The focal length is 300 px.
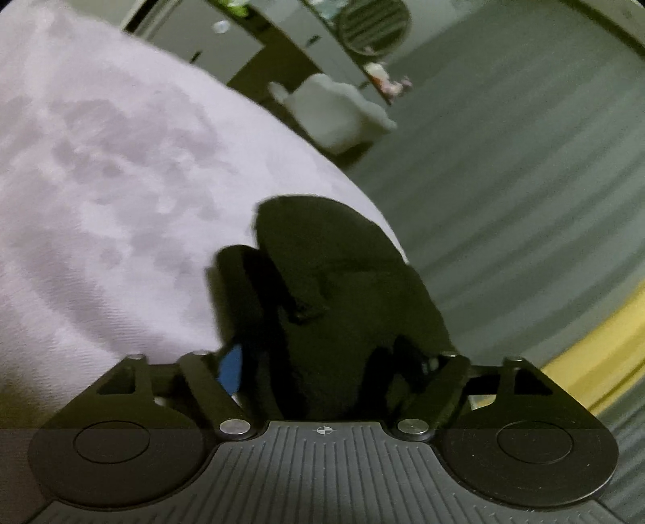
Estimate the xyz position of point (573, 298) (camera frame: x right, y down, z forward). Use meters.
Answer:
(0.915, 0.119, 0.818)

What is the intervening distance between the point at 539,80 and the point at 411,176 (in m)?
0.897

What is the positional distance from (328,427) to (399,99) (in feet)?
5.686

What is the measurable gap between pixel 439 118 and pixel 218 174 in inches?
55.65

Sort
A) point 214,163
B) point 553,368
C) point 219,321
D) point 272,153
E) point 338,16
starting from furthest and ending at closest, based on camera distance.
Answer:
1. point 338,16
2. point 553,368
3. point 272,153
4. point 214,163
5. point 219,321

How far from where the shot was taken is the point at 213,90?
28.6 centimetres

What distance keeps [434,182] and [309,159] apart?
99.1 centimetres

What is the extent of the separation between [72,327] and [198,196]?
121mm

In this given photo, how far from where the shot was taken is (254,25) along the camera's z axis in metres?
0.924

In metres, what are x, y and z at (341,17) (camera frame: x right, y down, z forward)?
(0.087, -1.328, 1.185)

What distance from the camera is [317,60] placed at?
1.095m

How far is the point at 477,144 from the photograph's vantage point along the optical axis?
3.760 feet

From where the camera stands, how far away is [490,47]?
1166mm

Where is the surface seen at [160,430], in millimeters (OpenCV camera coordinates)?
(-38, 37, 53)

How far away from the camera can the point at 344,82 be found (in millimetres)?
1243

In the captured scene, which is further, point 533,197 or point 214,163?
point 533,197

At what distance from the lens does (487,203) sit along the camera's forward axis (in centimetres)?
109.1

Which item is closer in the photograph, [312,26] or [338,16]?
[312,26]

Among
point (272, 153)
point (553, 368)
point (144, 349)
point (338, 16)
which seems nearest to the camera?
point (144, 349)

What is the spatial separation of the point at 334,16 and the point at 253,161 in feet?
4.968

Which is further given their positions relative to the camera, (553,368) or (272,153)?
(553,368)

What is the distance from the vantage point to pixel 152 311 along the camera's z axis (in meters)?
0.110

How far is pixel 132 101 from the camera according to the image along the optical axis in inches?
6.36
